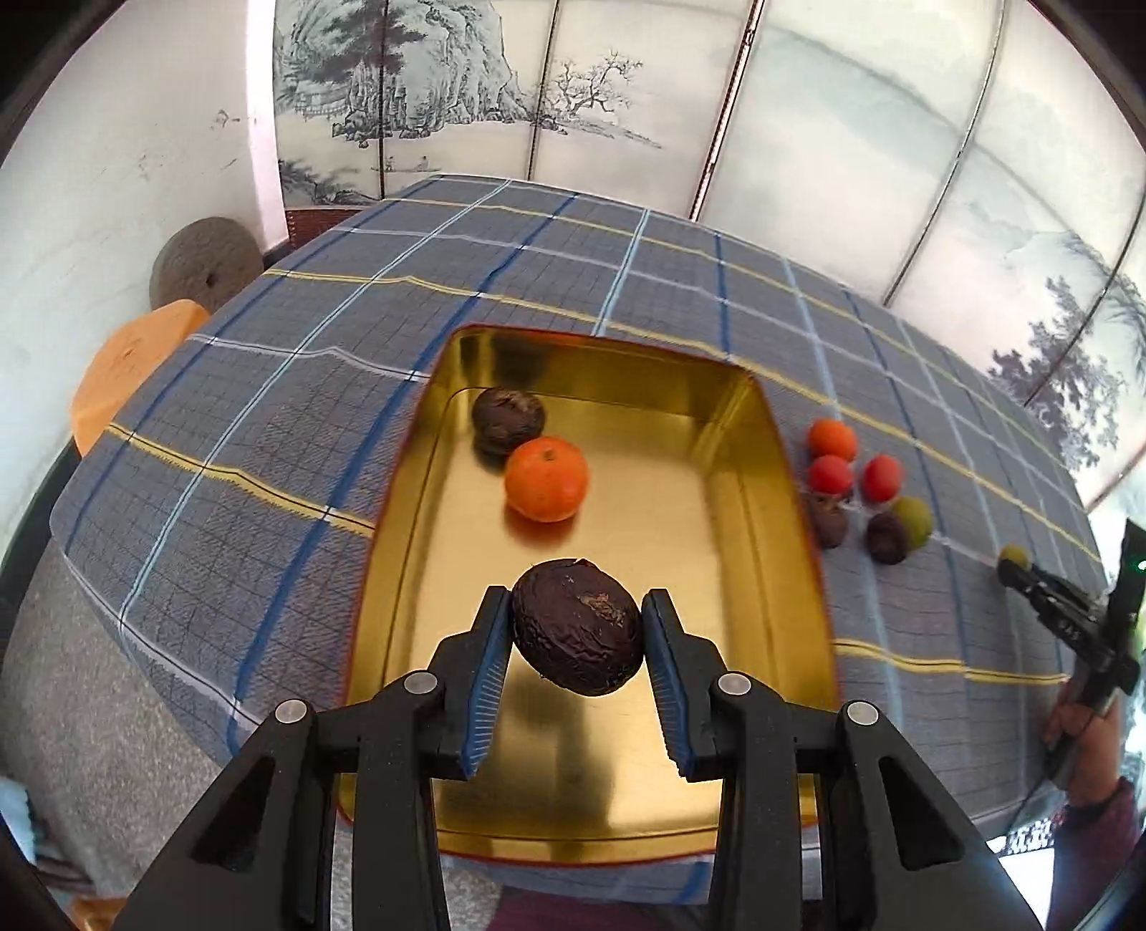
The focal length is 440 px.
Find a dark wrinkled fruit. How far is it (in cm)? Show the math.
Pixel: (507, 420)
Opposite edges: (472, 422), (544, 422)
Size in the image = 544 - 472 = 72 px
Real size ~ 3.8 cm
Distance = focal length * real size / size in the image = 440 * 3.8 / 72 = 23.2 cm
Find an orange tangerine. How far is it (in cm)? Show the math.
Pixel: (546, 478)
Opposite edges: (546, 435), (546, 524)
Size in the image = 524 - 435 = 89 px
Real size ~ 4.1 cm
Distance = focal length * real size / size in the image = 440 * 4.1 / 89 = 20.3 cm
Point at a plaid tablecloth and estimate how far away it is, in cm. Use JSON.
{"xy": [287, 402], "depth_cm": 23.3}
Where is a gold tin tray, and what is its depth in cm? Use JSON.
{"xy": [760, 459], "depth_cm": 22.4}
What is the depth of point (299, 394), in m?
0.24
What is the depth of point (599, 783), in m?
0.15
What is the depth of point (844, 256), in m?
0.74
